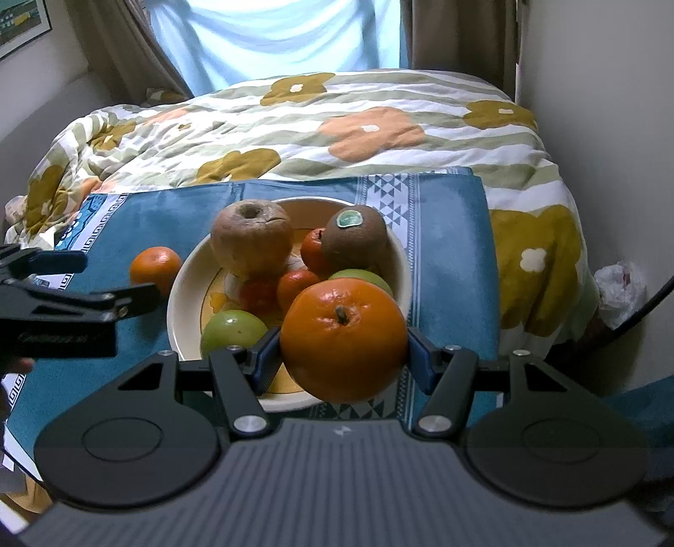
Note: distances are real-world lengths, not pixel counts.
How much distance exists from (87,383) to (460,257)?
0.40 meters

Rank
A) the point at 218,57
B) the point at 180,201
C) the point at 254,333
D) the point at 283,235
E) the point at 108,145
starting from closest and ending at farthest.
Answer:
1. the point at 254,333
2. the point at 283,235
3. the point at 180,201
4. the point at 108,145
5. the point at 218,57

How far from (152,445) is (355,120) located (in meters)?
0.93

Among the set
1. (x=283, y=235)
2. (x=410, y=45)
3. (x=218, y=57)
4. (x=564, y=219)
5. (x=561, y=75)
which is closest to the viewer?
(x=283, y=235)

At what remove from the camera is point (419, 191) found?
0.34m

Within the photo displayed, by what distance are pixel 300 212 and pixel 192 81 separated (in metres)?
1.76

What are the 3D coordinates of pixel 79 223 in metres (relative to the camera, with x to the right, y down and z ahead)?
(-0.487, -0.065, 0.432)

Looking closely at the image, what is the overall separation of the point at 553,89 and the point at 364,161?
0.77 metres

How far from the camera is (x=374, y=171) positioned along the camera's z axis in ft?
2.35

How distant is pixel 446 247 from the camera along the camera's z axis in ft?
0.93

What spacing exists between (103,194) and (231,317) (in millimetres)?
492

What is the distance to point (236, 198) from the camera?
0.39 m

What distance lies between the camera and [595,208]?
0.67 meters

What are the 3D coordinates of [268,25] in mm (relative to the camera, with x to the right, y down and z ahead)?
(-370, -1186, 1246)

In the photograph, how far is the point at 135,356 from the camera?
0.825 feet

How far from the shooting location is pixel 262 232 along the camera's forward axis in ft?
0.80

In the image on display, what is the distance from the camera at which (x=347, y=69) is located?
141.5 centimetres

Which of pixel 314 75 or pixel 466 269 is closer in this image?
pixel 466 269

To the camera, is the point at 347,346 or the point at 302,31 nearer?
the point at 347,346

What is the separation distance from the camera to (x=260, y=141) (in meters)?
0.85

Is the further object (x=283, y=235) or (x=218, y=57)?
(x=218, y=57)

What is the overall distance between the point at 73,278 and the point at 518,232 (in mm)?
753

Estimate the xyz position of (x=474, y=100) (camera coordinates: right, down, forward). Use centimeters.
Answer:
(45.3, -53.7, 90.1)
